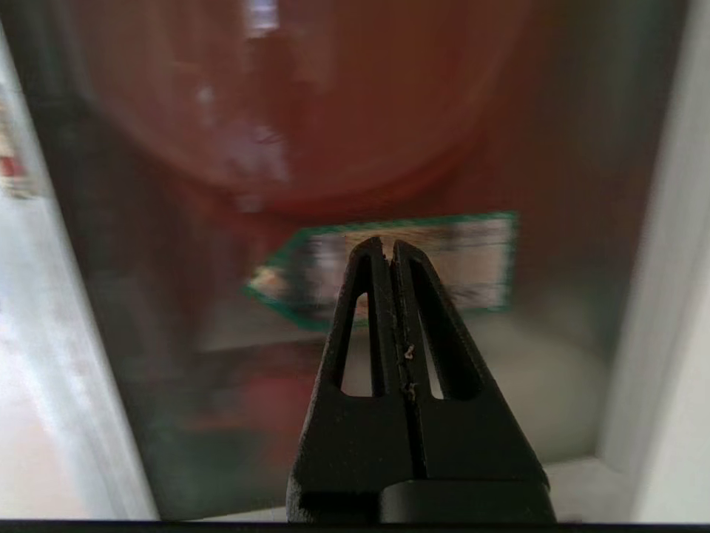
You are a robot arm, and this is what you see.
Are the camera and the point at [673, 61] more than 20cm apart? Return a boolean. True
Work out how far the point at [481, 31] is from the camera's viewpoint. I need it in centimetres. 34.8
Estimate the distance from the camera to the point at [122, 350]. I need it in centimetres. 44.7
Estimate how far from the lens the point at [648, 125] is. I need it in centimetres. 38.3
